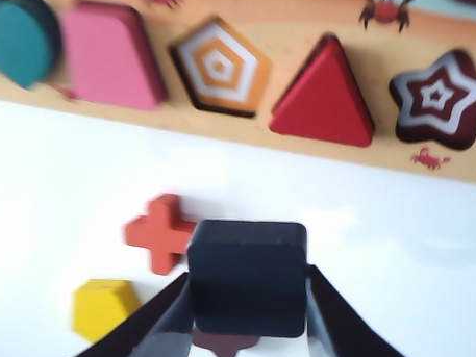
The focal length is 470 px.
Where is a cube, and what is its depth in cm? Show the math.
Location: (248, 278)
Edges: (189, 277), (306, 280)
Size in the image = √((306 - 189)² + (280 - 277)²) = 117 px
Physical size ≈ 3.0 cm
Depth = focal length × physical size / size in the image = 470 × 3.0 / 117 = 12.1 cm
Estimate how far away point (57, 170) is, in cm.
21.7
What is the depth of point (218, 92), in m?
0.177
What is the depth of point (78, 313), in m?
0.229
